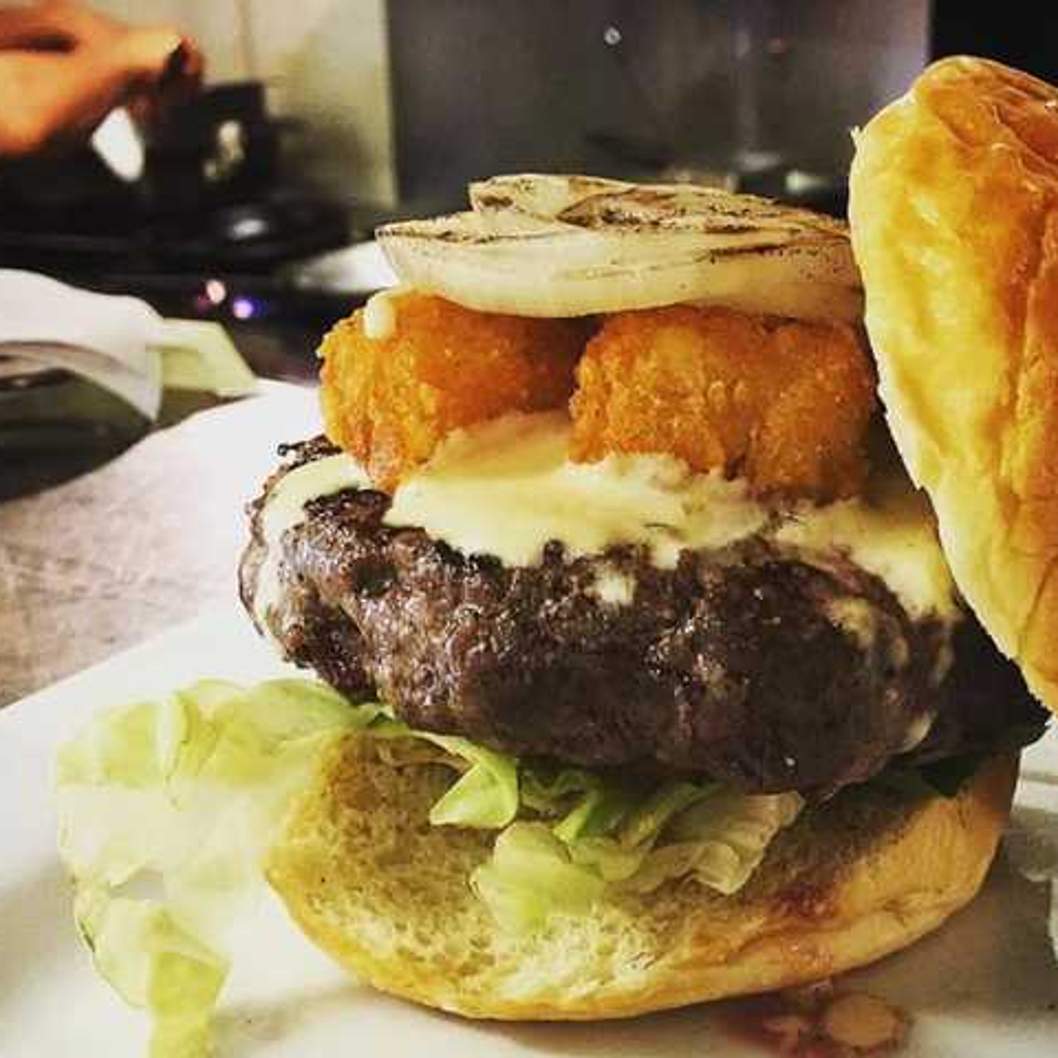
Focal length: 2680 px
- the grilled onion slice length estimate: 6.3 cm.
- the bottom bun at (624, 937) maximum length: 9.6 cm.
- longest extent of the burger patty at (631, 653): 10.6 cm.
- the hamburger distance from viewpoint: 34.9 cm.
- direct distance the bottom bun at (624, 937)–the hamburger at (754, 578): 5.3 cm.
